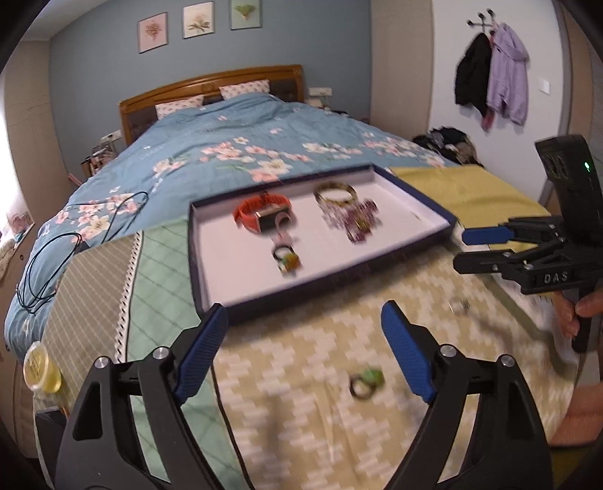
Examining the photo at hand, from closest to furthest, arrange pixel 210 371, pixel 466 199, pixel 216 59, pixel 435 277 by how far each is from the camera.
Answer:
pixel 210 371 → pixel 435 277 → pixel 466 199 → pixel 216 59

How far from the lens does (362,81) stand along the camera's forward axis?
2.11 m

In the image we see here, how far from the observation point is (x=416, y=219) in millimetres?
291

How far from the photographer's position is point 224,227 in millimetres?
284

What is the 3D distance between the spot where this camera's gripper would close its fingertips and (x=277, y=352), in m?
0.06

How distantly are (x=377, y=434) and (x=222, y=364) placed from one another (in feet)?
0.40

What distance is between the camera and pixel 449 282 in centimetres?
20.4

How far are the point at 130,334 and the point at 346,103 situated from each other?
8.975ft

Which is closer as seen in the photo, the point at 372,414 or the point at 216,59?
the point at 372,414

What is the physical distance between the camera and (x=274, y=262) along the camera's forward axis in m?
0.23

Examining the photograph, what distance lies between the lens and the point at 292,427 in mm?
115

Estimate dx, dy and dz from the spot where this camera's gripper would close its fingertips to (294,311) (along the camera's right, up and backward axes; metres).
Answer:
(-0.008, -0.023, -0.060)

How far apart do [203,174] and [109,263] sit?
0.36 metres

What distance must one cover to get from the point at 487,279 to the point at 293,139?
3.066 feet

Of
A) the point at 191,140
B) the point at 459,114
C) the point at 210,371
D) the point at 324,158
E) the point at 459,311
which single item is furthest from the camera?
the point at 459,114

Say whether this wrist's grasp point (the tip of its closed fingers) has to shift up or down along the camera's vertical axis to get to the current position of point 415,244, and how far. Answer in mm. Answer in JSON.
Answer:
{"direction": "up", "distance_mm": 33}

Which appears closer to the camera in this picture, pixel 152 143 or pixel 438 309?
pixel 438 309

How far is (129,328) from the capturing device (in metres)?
0.16

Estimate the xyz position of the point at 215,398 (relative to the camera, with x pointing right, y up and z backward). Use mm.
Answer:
(-62, -109, -127)

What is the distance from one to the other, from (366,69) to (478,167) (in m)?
2.35

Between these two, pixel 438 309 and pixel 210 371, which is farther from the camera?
pixel 438 309

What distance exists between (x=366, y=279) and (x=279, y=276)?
3.28 inches

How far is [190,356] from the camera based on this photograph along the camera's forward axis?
7.0 cm

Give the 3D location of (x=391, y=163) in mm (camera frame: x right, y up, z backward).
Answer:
(277, 251, -672)

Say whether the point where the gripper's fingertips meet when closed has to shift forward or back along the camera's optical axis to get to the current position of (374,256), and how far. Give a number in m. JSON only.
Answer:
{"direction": "forward", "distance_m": 0.065}

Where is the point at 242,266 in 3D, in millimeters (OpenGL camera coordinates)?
(-62, -24, -231)

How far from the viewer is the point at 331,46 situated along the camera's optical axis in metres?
1.76
